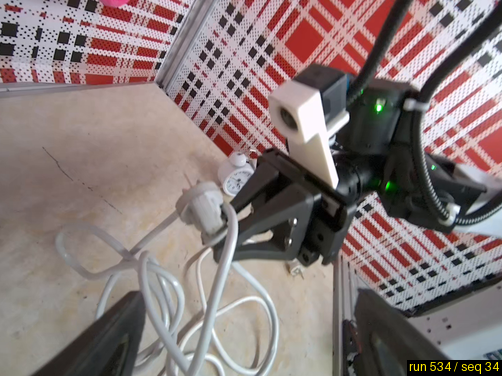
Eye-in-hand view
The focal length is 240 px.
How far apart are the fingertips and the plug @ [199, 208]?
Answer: ~2.9 inches.
